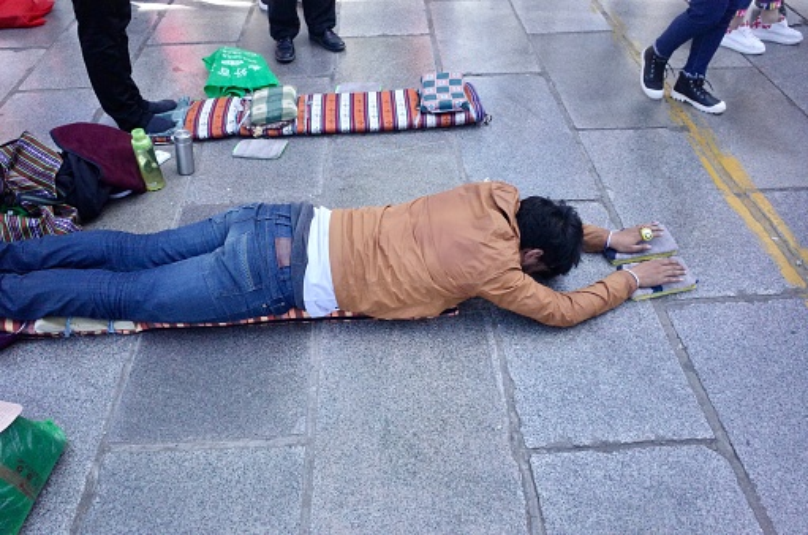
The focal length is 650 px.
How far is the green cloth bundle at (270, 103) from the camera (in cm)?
408.2
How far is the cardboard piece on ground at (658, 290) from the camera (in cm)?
290.4
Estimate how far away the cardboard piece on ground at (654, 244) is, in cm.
305.0
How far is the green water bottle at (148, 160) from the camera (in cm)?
354.7
